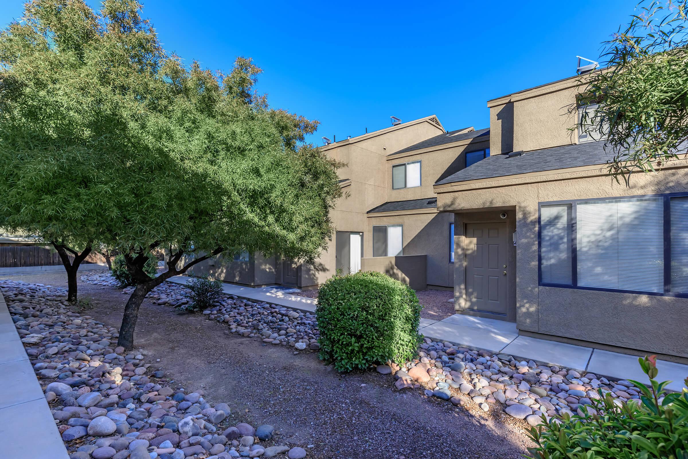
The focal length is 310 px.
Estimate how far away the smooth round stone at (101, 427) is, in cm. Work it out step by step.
Edge pixels: (87, 427), (116, 427)
Actual size ≈ 26.4 cm
Size in the image = 116 - 87 = 29 px
Distance from the camera = focal length × actual size / size in the image = 310 × 26.4 / 29 = 282.2 cm
